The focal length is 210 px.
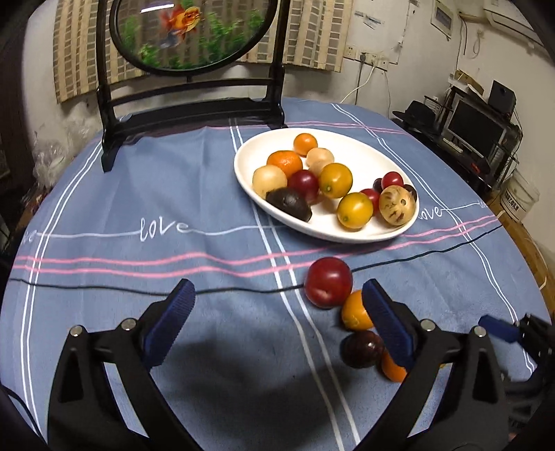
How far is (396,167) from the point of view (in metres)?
0.301

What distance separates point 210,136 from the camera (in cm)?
35.9

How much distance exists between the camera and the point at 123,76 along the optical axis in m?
0.592

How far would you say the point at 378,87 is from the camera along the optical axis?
3.326 feet

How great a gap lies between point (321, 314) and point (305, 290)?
27mm

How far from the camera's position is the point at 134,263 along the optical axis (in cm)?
17.0

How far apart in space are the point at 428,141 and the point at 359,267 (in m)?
1.191

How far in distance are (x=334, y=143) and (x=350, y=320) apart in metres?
0.300

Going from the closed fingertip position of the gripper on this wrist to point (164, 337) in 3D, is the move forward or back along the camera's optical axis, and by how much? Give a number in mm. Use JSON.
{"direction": "back", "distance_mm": 60}

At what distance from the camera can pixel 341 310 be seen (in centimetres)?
16.9

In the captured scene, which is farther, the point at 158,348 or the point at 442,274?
the point at 442,274

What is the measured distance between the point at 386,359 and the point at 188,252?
19.3cm

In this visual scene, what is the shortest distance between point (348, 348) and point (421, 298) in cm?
10.8

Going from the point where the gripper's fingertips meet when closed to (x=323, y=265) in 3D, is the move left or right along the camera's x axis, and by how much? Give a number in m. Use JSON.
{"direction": "right", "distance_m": 0.035}

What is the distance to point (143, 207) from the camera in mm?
217

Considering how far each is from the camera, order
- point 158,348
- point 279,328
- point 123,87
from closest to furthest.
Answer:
1. point 158,348
2. point 279,328
3. point 123,87

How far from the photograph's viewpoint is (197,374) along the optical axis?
116 millimetres

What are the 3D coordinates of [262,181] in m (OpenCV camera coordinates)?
(-0.016, -0.040, 0.221)

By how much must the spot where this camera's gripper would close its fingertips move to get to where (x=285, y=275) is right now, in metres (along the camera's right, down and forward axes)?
(0.008, 0.015, 0.056)

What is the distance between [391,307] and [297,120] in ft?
1.474

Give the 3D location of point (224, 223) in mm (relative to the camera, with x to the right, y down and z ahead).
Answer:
(-56, 4, 222)

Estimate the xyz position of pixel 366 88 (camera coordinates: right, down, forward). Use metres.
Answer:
(0.527, -0.775, 1.008)

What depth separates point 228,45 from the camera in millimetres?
280

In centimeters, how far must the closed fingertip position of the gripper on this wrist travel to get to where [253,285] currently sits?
5.6

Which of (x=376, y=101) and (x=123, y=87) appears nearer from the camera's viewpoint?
(x=123, y=87)

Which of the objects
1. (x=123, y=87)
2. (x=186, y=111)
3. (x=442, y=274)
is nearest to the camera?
(x=442, y=274)
